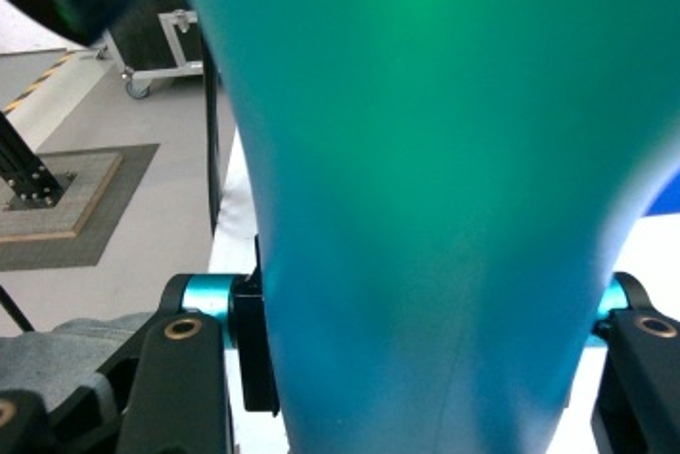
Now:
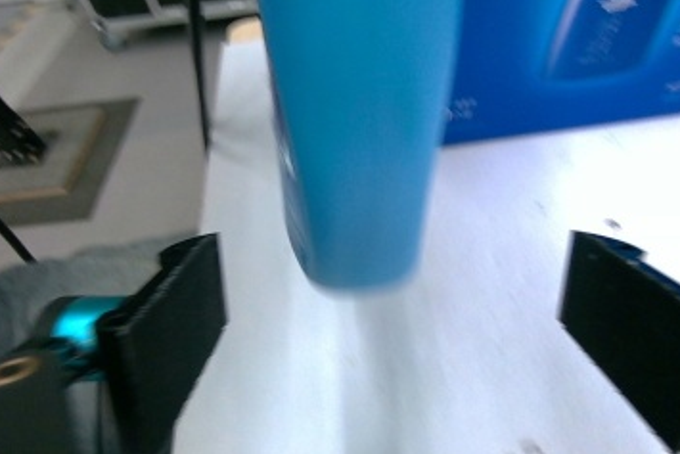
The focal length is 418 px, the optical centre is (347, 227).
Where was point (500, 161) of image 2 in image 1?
hidden
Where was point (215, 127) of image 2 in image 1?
[224, 197]
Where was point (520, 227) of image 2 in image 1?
hidden
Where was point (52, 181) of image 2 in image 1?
[62, 223]
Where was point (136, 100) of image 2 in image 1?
[154, 146]
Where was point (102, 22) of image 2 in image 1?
[128, 70]
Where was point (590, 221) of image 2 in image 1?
hidden
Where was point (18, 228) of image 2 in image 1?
[21, 273]
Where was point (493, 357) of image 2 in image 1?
out of view
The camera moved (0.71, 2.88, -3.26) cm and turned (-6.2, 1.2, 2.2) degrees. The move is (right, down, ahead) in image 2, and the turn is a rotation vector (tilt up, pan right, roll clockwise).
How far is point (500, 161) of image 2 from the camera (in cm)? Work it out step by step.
Match in image 1: hidden, so can't triangulate
Estimated depth ≈ 28.9 cm
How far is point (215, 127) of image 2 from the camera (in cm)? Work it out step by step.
Match in image 1: (224, 197)
Lens distortion: small
With the camera's turn undone = (224, 197) rotated by (6.2, -1.2, -2.2) degrees = (211, 156)
Parallax in y = 156 − 127 = 29 px
Pixels from centre = 156 − 227 = -71 px
Depth = (focal length × move down − pixels from centre × move ahead) ÷ parallax = (418 × 2.88 − (-71) × (-3.26)) ÷ 29 = (1203.84 − 231.46) ÷ 29 = 972.38 ÷ 29 = 33.5 cm
